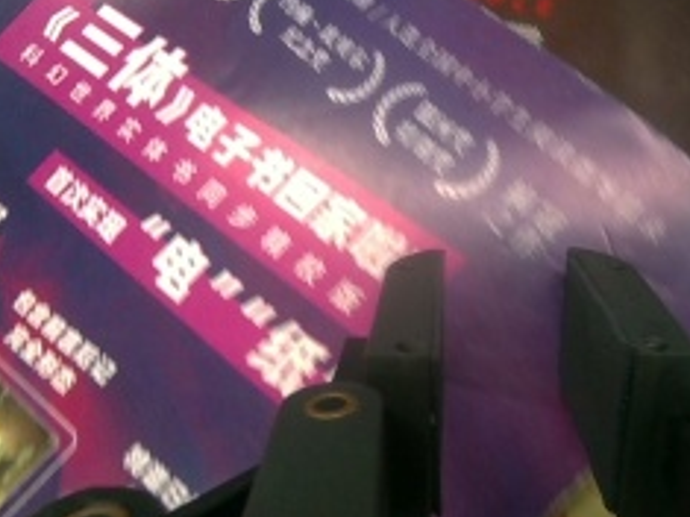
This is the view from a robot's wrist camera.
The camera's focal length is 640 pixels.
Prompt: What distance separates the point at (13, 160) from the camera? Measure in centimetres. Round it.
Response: About 16 cm from the camera.

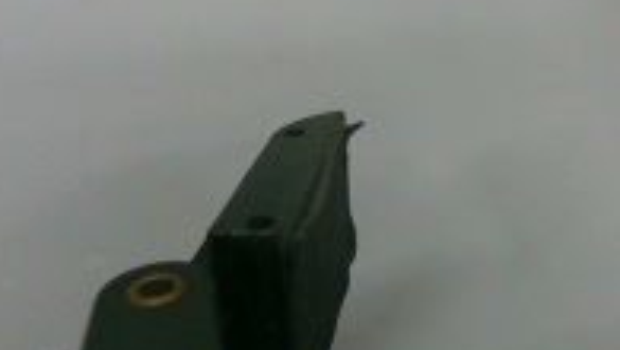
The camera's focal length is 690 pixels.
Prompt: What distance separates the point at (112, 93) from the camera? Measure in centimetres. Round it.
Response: About 15 cm from the camera.

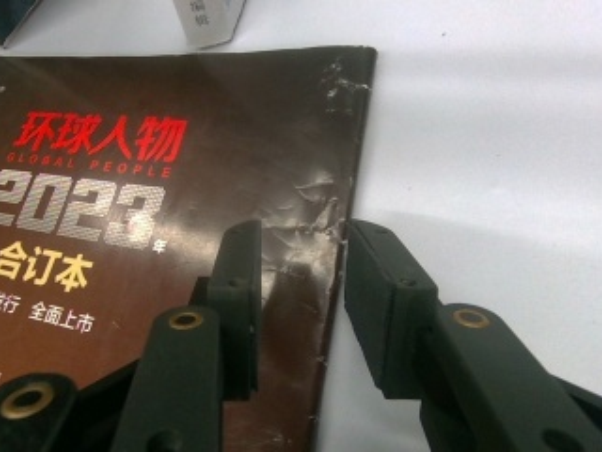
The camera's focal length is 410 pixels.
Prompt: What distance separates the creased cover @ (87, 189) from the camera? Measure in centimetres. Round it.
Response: About 14 cm from the camera.

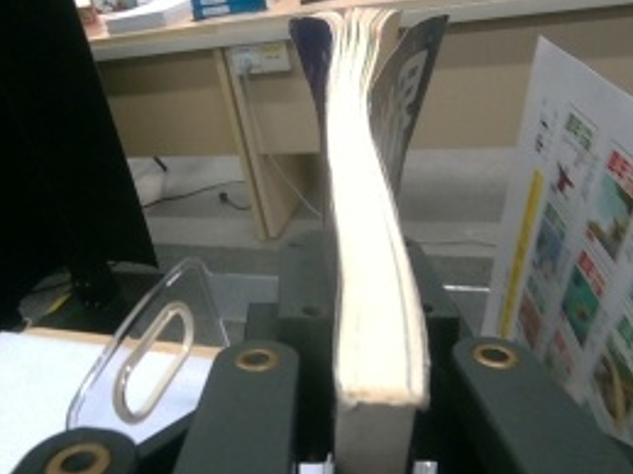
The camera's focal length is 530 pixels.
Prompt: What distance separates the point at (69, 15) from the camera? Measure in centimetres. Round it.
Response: About 118 cm from the camera.

